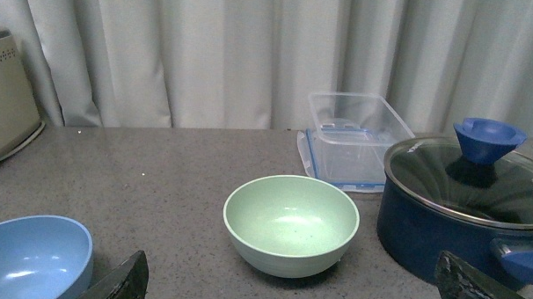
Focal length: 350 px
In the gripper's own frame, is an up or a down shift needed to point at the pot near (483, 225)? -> down
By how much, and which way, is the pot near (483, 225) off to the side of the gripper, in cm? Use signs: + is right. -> +18.2
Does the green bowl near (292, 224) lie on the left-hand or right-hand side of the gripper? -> right
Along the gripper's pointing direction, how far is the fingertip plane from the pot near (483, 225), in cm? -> 15.9
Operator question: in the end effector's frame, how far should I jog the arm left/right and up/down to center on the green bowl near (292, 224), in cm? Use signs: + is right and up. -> [+3.4, -18.4]
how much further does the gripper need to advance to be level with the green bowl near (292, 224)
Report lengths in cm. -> 25.9
